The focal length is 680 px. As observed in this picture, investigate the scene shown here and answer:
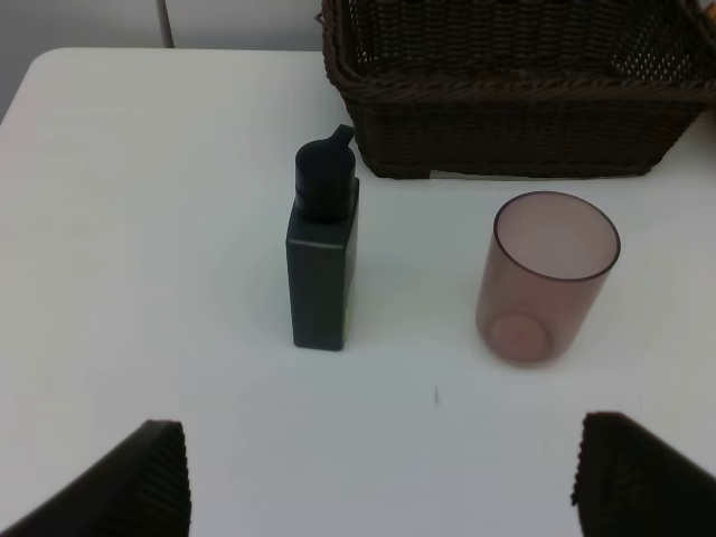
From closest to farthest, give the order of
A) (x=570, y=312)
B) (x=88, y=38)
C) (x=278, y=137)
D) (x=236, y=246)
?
(x=570, y=312)
(x=236, y=246)
(x=278, y=137)
(x=88, y=38)

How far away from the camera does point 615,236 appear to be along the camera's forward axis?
1.234 feet

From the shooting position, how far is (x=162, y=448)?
10.6 cm

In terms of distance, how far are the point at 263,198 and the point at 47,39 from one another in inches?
13.35

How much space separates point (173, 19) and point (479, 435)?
1.671ft

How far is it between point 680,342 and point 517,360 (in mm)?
112

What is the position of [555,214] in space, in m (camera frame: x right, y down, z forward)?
(0.116, -0.030, 0.400)

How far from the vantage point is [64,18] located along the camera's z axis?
0.679m

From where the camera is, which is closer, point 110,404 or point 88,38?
point 110,404

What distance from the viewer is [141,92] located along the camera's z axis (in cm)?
61.7

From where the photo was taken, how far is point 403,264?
0.491 metres

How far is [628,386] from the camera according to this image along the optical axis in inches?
16.91

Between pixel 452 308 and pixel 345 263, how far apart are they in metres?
0.121

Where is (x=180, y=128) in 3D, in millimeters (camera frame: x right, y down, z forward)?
(-151, -117, 586)

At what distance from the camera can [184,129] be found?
585 millimetres

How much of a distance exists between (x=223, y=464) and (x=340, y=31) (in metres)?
0.328

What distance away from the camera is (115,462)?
9.8cm

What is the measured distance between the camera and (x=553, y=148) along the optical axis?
0.519 meters

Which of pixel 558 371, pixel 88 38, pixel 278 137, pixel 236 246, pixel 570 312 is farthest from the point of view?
pixel 88 38

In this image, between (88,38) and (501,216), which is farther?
(88,38)

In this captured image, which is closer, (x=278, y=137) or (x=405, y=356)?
(x=405, y=356)

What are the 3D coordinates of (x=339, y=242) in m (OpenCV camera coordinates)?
(-0.010, -0.012, 0.365)

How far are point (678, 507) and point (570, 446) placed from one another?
33.3 cm
